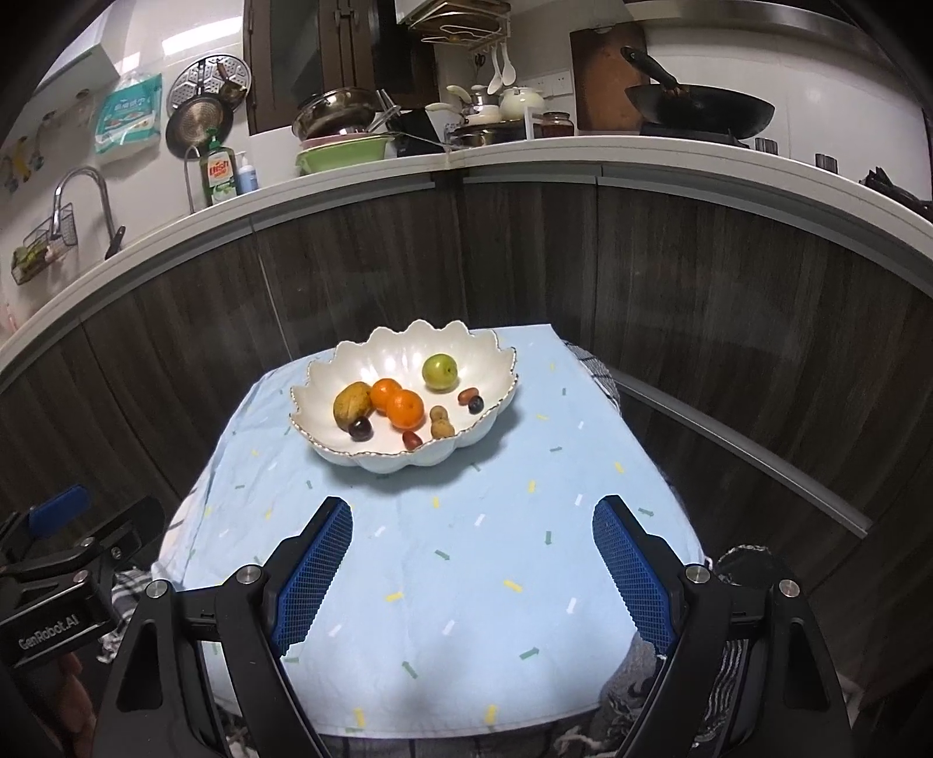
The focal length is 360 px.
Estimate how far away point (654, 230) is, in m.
0.412
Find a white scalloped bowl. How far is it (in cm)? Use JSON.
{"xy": [327, 374], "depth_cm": 48.0}
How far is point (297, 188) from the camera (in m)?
0.509
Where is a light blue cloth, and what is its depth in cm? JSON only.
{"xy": [467, 554], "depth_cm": 29.6}
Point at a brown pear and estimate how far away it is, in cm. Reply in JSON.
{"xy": [351, 403], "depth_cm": 43.7}
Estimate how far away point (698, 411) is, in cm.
47.8
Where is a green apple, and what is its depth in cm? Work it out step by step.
Position in the image: (439, 371)
Endpoints: (437, 354), (442, 393)
Size in the image = √((442 − 437)² + (393 − 354)²) = 39 px
Physical size ≈ 5.2 cm
Depth = focal length × physical size ÷ size in the image = 360 × 5.2 ÷ 39 = 48.0 cm
